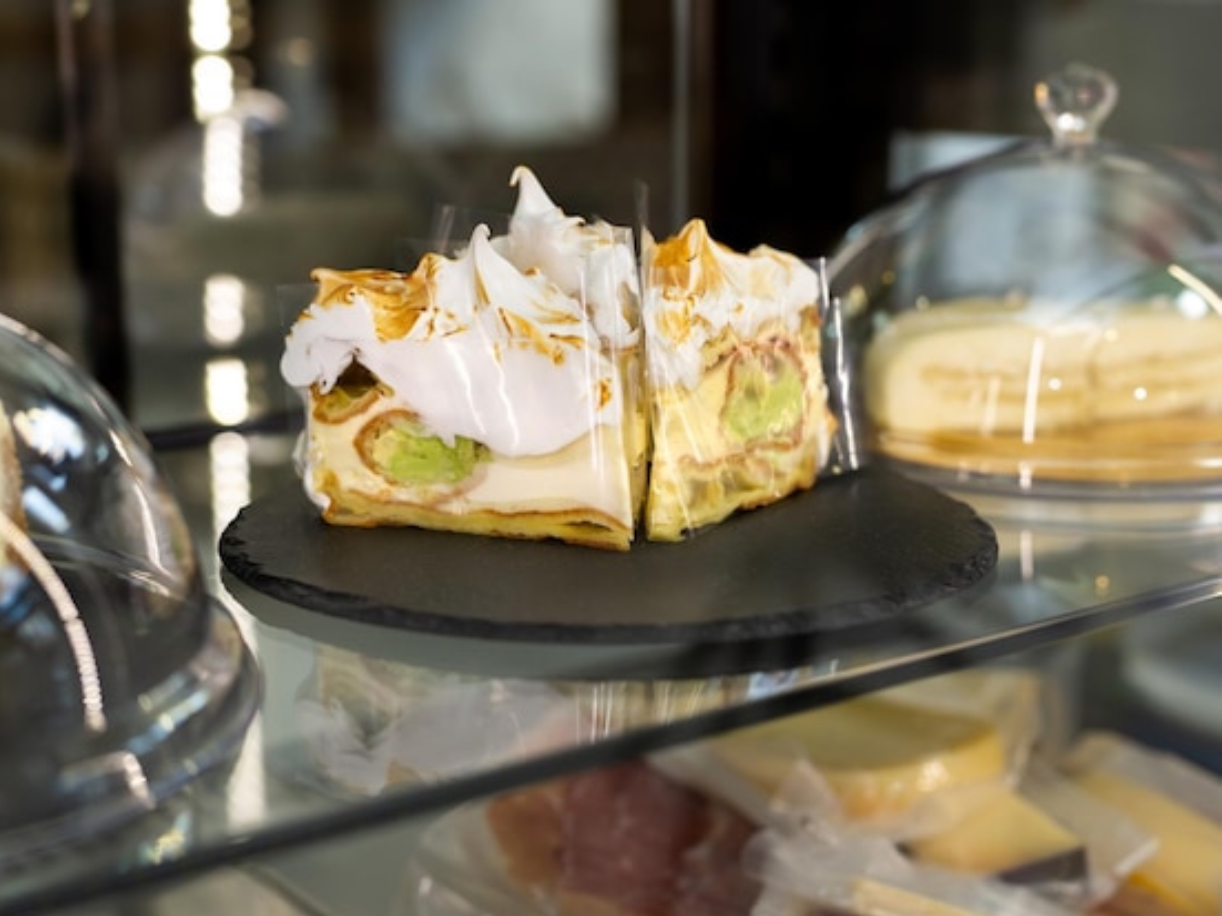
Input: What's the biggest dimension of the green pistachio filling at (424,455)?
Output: 3.5 centimetres
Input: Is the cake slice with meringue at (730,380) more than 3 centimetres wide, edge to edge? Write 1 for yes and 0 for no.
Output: 1
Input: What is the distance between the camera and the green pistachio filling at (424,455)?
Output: 83.5 centimetres
